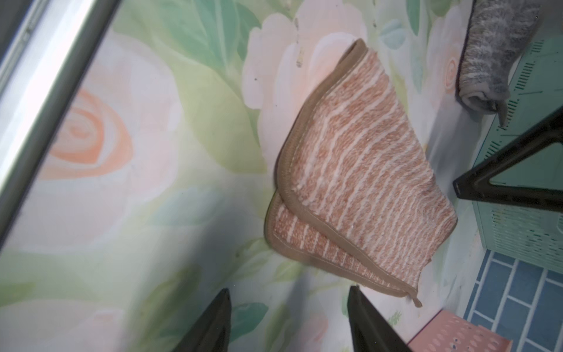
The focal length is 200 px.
Operator: Give me the depth of the surface at (x=120, y=25). Give it in cm.
Robot: 7.2 cm
Operator: What's the camera's distance to the rolled grey cloth seen at (x=493, y=60)? Give it in cm.
Robot: 21.6 cm
Operator: How far from the camera would you say the surface at (x=386, y=19) is? Give it in cm.
Robot: 14.7 cm
Operator: Estimate depth: the surface at (x=486, y=183). Give it in cm.
Robot: 16.4 cm
